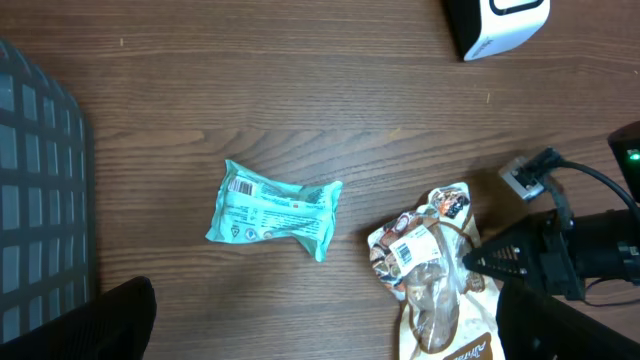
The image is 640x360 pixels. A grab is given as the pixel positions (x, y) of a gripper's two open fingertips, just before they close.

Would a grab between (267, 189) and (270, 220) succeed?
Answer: No

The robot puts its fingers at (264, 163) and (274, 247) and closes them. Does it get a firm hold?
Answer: Yes

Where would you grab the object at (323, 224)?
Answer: [[282, 248], [293, 176]]

